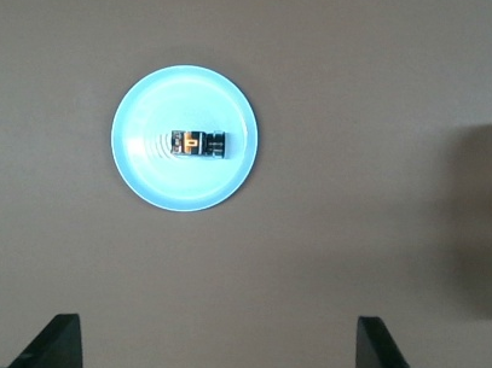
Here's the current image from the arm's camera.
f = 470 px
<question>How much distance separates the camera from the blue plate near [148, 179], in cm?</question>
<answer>Around 60.6 cm.</answer>
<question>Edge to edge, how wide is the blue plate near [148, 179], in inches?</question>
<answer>I'd estimate 7.4 in.</answer>
